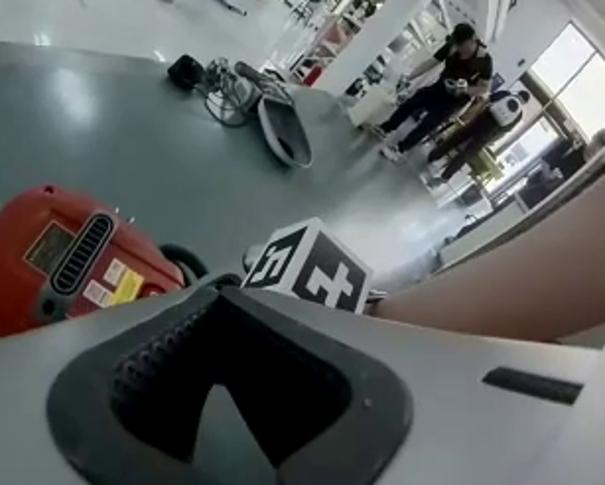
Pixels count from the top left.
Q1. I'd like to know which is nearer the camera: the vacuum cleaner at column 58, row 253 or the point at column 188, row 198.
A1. The vacuum cleaner at column 58, row 253.

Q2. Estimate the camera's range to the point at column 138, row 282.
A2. ~34 centimeters.

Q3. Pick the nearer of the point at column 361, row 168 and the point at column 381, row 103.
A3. The point at column 361, row 168.

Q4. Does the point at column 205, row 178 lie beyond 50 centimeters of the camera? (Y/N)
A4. Y.

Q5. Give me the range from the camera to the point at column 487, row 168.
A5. ~423 centimeters.

